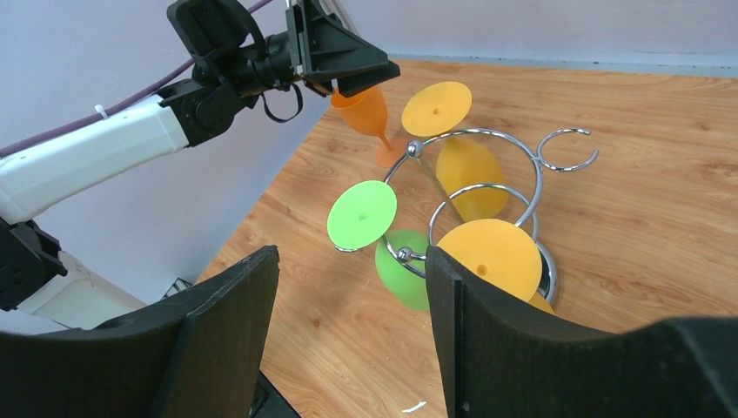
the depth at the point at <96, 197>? 26.9 inches
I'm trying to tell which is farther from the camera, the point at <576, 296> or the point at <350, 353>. the point at <350, 353>
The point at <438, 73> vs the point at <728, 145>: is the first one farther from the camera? yes
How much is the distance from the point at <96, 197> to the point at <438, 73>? 28.0 inches
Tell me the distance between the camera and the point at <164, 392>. 2.6 inches
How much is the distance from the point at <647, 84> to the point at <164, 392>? 27.6 inches
